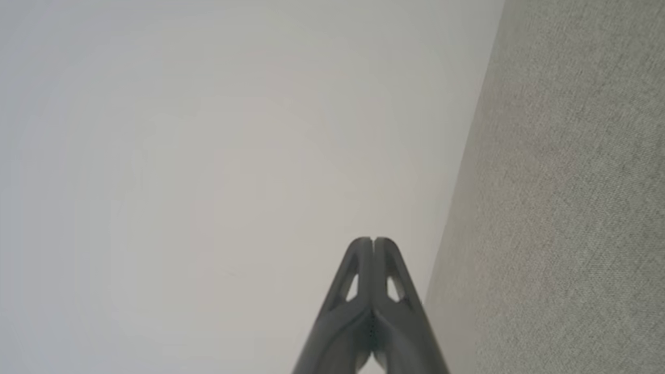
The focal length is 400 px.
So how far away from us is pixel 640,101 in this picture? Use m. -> I'd estimate 0.149 meters.
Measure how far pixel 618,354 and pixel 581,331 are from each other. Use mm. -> That's roughly 25 millimeters.
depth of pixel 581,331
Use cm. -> Its depth is about 18.1 centimeters.
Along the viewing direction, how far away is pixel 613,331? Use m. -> Close to 0.160 meters.
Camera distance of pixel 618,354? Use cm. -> Around 15.7 centimeters.
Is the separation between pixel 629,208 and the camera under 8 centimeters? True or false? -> false
